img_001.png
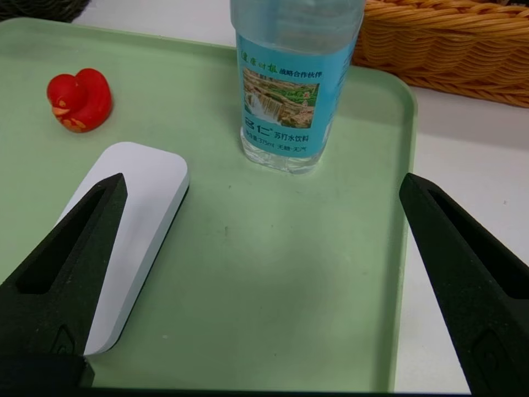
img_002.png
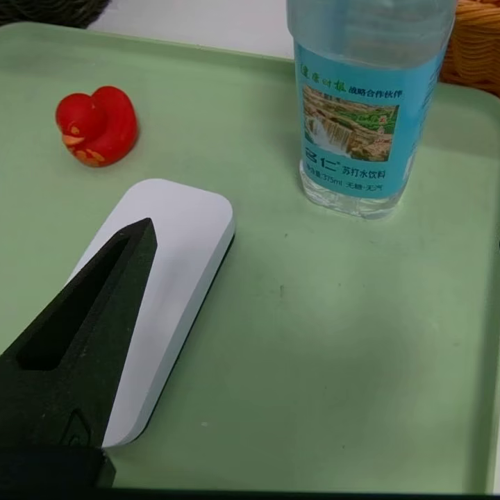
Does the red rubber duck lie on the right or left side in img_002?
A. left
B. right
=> A
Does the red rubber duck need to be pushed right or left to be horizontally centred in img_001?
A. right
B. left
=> A
